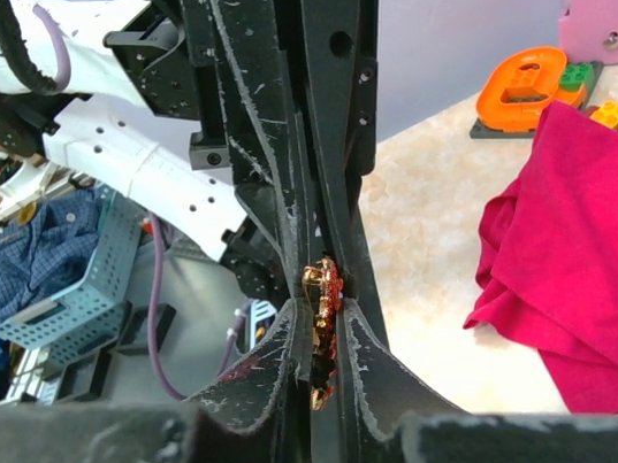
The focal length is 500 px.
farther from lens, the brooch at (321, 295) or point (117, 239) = Point (117, 239)
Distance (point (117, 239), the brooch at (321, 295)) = 0.78 m
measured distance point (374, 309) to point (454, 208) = 0.15 m
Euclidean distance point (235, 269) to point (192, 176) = 0.10 m
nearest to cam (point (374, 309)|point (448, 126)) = Point (374, 309)
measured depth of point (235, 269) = 0.50 m
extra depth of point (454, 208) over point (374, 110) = 0.38 m
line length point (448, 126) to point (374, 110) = 0.52 m
